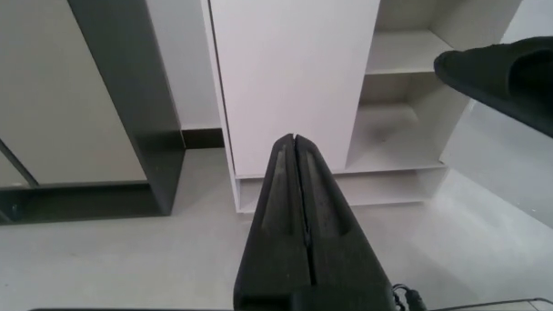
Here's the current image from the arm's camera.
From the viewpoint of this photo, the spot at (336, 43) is 43.1 centimeters away.
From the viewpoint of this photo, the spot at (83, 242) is 63.0 centimeters away.
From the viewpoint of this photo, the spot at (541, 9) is 42.6 centimeters away.
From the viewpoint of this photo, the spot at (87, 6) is 39.5 centimeters away.
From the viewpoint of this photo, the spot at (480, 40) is 50.3 centimeters away.
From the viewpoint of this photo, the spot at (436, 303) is 55.4 centimeters away.
